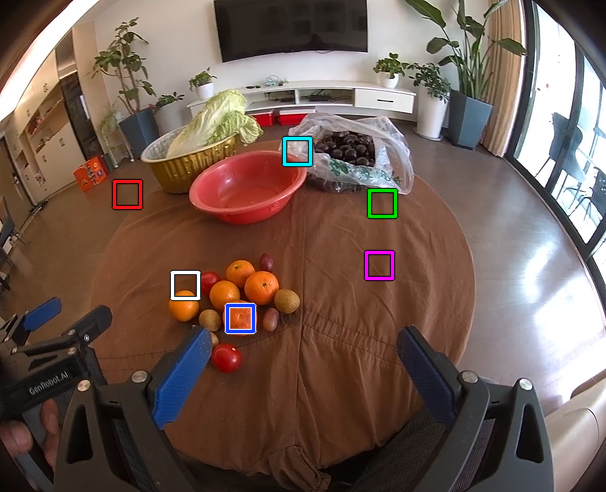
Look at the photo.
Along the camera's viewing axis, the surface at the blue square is 22.7 centimeters out.
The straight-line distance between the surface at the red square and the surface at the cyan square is 189.2 centimeters.
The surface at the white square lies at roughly 29.0 centimeters from the camera.
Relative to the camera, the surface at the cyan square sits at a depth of 38.9 centimeters.
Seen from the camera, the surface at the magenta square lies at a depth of 29.4 centimeters.
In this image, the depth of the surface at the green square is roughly 37.7 centimeters.
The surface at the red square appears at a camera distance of 149.5 centimeters.
